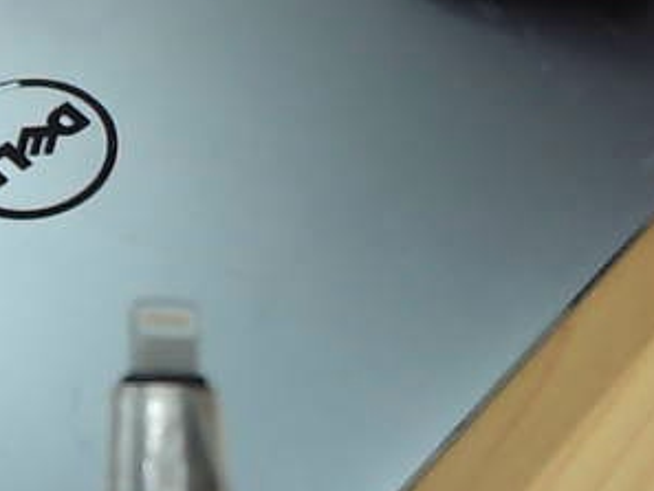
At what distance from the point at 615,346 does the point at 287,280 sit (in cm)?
8.1

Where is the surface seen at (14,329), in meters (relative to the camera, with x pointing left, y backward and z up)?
(0.064, -0.201, -0.017)

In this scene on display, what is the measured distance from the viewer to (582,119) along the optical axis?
9.75 inches

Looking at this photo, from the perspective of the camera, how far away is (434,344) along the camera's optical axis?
0.210 meters

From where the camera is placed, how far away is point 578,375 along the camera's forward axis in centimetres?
23.2

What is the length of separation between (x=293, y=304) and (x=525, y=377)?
5.8 cm

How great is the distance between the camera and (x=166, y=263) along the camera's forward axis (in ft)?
0.700

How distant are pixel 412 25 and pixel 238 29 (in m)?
0.045

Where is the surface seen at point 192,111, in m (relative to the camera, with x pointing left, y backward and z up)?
(0.032, -0.236, 0.032)

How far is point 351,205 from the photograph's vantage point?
227 mm

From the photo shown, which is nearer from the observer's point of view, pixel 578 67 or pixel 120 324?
pixel 120 324

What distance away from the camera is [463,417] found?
20.3 cm

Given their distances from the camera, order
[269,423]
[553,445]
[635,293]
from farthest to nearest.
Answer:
[635,293], [553,445], [269,423]

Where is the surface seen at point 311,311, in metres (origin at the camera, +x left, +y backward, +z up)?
(0.003, -0.211, -0.014)

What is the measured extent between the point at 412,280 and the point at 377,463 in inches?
1.68

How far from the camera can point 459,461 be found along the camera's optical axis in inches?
8.56

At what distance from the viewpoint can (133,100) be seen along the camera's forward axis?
0.774ft

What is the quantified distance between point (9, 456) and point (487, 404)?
0.341ft

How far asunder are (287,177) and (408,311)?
0.043 m

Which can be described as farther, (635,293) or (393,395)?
(635,293)

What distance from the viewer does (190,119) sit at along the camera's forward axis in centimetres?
23.5

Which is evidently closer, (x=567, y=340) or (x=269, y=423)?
(x=269, y=423)

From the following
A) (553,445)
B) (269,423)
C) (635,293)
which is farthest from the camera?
(635,293)
